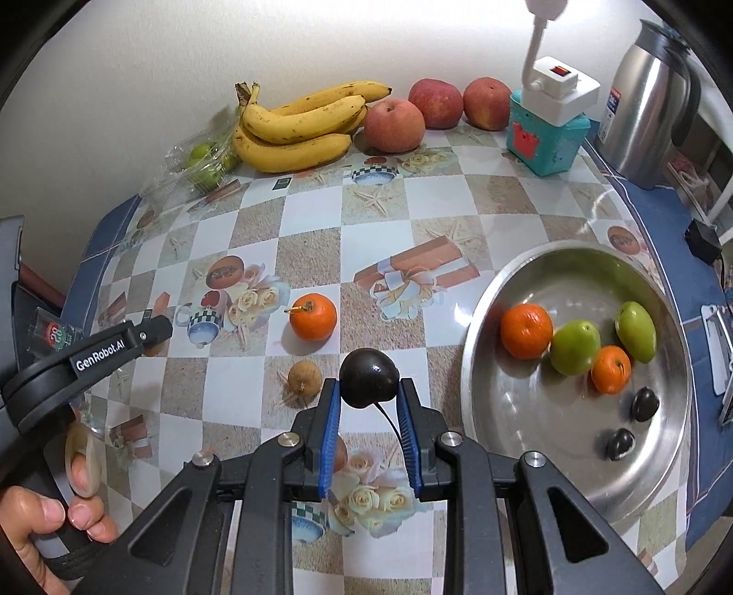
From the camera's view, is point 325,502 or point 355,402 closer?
point 355,402

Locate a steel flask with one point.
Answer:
(651, 95)

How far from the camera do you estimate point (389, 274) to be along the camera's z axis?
0.754ft

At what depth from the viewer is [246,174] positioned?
13.36 inches

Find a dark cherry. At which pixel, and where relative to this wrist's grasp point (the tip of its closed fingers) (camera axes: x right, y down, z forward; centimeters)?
(368, 377), offset (0.0, -1.1, -1.6)

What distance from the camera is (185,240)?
304 mm

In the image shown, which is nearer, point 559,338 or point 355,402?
point 355,402

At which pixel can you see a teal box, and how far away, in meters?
(548, 137), 0.197 meters

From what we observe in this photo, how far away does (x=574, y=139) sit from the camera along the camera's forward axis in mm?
192

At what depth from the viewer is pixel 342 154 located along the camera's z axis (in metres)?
0.31

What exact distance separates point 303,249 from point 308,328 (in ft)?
0.31

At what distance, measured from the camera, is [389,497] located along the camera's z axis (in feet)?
0.54

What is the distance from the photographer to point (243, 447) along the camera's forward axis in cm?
19.6

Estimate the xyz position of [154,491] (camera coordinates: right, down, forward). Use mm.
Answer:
(-221, 185, 187)

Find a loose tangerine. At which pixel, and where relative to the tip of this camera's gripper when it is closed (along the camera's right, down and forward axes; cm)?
(313, 316), offset (-3.8, -3.5, 6.8)

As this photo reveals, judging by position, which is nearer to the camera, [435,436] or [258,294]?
[435,436]

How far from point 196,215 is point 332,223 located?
21.6 centimetres

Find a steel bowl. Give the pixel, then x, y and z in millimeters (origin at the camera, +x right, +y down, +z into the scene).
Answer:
(486, 389), at (82, 51, 174)

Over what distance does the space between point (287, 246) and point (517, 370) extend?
231mm

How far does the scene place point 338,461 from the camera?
0.18m

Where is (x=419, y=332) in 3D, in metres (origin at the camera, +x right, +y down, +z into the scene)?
(0.041, 0.013, 0.208)

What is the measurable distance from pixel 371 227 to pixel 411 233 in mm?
37
